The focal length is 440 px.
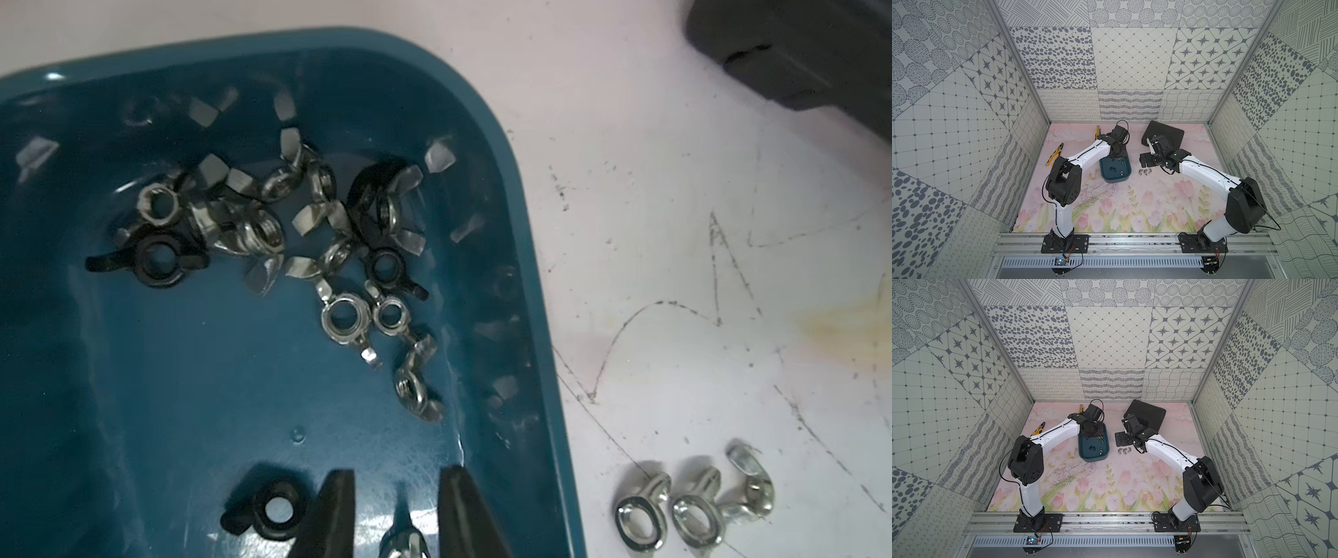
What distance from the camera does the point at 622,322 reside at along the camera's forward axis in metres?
0.215

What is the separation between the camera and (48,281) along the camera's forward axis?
14.4cm

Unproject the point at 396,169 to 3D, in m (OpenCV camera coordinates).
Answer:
(-0.020, -0.041, 0.172)

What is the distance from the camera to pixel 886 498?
0.262 m

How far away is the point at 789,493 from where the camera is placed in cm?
24.7

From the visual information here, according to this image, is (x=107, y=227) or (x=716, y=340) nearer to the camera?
(x=107, y=227)

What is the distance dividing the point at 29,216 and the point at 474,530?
0.161 metres

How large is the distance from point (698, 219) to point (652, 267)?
0.104 ft

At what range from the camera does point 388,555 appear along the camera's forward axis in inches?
7.46

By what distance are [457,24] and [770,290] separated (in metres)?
0.191

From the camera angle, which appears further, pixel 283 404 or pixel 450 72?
pixel 283 404

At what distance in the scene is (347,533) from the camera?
0.280 ft

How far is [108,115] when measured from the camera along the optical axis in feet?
0.381

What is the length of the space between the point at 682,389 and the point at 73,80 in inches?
10.06

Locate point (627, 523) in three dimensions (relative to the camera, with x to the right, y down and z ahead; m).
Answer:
(0.081, 0.104, 0.223)

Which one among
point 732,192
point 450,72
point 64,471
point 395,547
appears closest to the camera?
point 450,72

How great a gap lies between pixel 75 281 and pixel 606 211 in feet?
0.718

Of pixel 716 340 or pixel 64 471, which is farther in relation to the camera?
pixel 716 340

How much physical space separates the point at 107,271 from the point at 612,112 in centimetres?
21.6

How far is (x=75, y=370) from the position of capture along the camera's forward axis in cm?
15.2

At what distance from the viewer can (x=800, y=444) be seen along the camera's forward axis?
0.808ft

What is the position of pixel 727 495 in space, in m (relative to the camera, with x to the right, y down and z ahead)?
(0.133, 0.095, 0.238)

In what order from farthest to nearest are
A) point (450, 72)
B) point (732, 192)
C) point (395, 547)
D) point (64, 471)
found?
point (732, 192) → point (395, 547) → point (64, 471) → point (450, 72)
